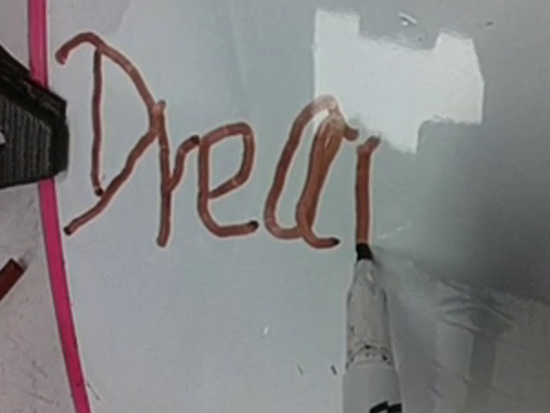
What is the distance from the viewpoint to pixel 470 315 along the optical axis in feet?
0.449

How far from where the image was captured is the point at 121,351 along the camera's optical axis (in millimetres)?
181

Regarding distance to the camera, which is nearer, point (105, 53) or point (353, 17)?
point (353, 17)

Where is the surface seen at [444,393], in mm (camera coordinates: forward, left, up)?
(147, -41, -47)

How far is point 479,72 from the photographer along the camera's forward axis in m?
0.117

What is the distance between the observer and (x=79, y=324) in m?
0.184

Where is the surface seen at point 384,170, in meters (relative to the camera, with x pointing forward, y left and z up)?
(0.132, -0.023, 0.008)

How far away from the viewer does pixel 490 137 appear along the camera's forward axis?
12.1 centimetres

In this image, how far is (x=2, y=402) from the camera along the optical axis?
33.6cm

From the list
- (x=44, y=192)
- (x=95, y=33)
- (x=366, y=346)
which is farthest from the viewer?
(x=44, y=192)

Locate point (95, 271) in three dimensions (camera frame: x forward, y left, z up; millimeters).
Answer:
(173, 51, -18)

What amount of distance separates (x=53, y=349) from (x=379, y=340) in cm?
28.3

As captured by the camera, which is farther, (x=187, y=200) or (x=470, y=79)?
(x=187, y=200)

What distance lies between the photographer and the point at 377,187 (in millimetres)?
134

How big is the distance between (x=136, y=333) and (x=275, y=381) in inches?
1.68

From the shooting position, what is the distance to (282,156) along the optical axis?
140mm

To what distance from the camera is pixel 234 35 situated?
0.134 meters

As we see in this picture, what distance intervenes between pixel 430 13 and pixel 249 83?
4.2 cm

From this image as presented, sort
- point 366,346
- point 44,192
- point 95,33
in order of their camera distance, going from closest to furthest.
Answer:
point 366,346 → point 95,33 → point 44,192

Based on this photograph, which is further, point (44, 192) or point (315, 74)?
point (44, 192)

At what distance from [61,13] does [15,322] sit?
0.269 metres

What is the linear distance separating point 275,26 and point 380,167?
3.8 cm
